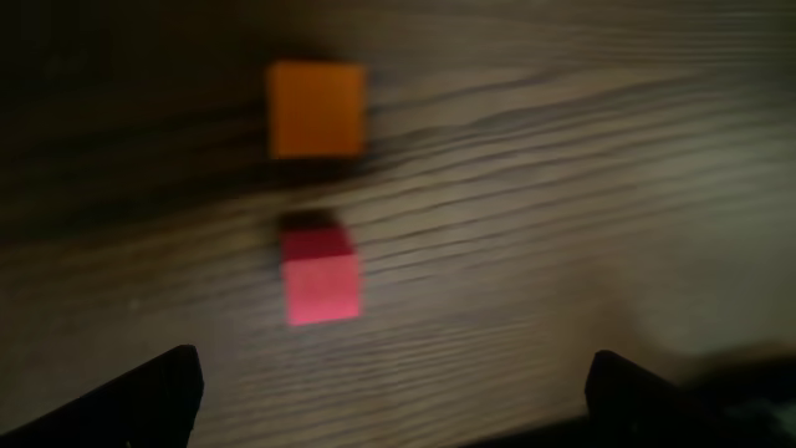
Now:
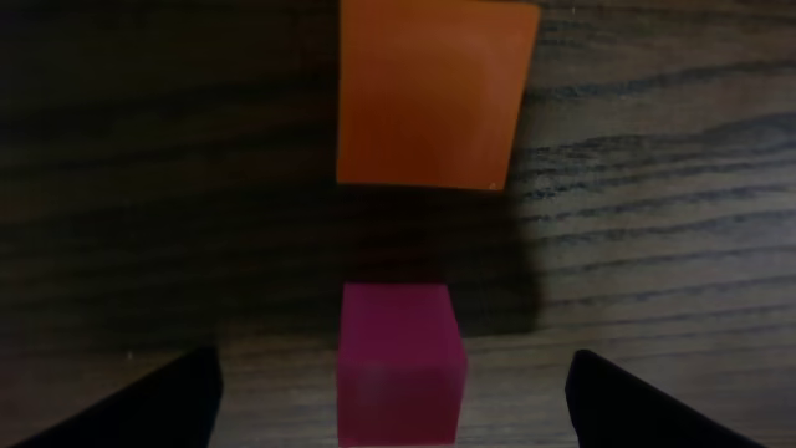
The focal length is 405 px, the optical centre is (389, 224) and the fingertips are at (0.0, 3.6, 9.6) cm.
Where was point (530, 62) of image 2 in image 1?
[361, 95]
